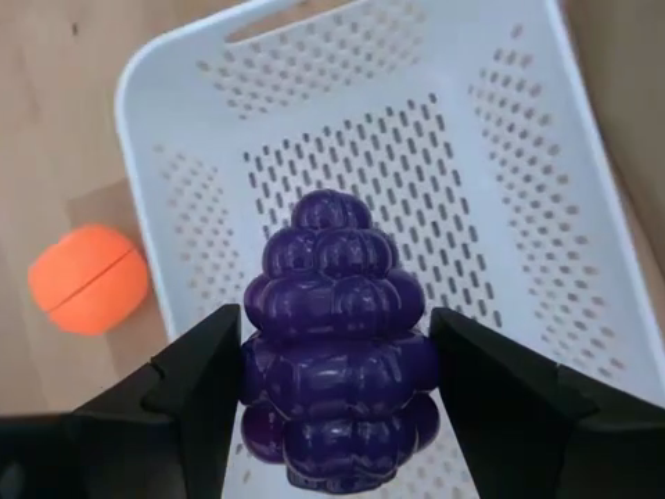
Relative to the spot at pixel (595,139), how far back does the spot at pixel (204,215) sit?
roughly 1.9 in
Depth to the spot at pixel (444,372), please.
roughly 3.9 in
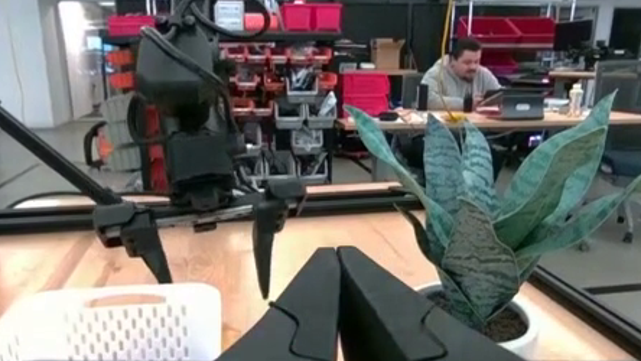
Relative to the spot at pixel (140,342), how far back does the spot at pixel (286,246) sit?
roughly 11.0 in
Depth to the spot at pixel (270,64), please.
roughly 87.1 in
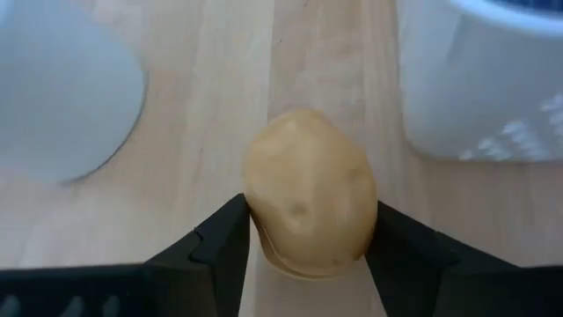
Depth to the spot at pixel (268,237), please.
roughly 3.8 in
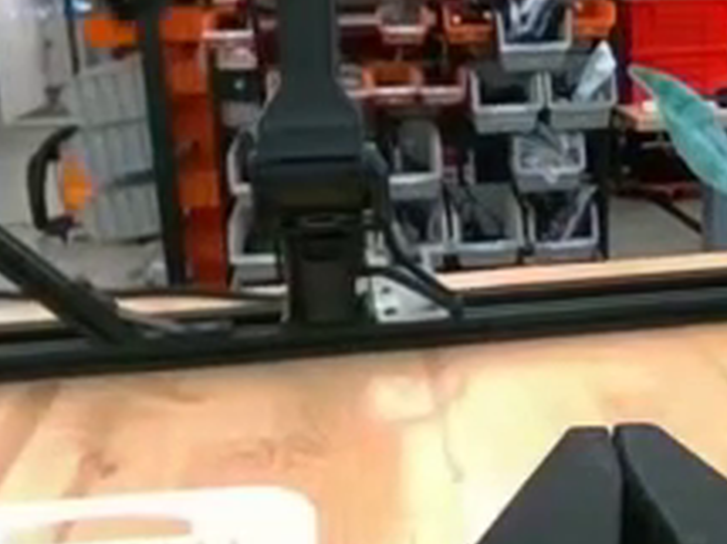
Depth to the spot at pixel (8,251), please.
roughly 27.4 in
